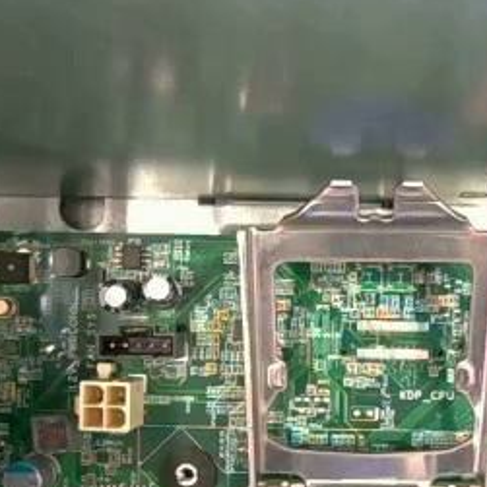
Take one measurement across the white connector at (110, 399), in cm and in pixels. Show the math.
True span ≈ 1.0 cm
Endpoints: (110, 379), (110, 433)
Span in the image = 433 - 379 = 54 px
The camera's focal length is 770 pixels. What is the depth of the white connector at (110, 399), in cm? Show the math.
Depth = focal length · true span / span in the image = 770 · 1.0 / 54 = 14.3 cm
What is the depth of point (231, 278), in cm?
15.9
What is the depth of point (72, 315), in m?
0.158
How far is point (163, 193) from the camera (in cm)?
15.7
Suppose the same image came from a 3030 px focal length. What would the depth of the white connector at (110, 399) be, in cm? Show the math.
Depth = focal length · true span / span in the image = 3030 · 1.0 / 54 = 56.1 cm
